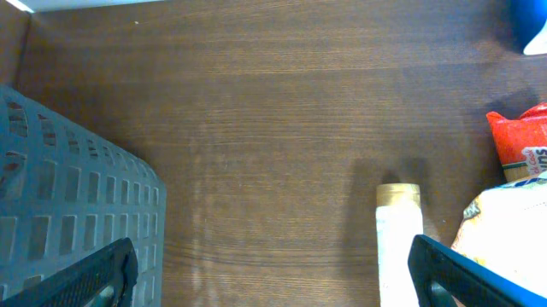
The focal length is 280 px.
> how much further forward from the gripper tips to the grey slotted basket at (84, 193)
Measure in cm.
11.2 centimeters
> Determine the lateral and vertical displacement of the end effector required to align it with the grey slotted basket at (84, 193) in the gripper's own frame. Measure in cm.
left by 15.2 centimeters / down by 5.3 centimeters
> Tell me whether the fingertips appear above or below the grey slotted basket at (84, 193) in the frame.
below
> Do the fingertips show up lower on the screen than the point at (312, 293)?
no
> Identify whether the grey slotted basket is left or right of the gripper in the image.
left
